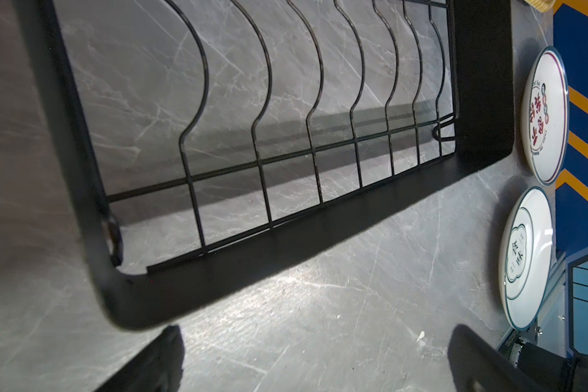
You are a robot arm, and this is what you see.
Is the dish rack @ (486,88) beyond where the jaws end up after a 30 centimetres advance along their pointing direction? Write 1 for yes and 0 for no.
0

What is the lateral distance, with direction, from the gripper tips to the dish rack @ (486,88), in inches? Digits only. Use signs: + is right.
5.7

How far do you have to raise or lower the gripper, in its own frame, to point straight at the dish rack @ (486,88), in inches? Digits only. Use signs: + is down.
-2.1

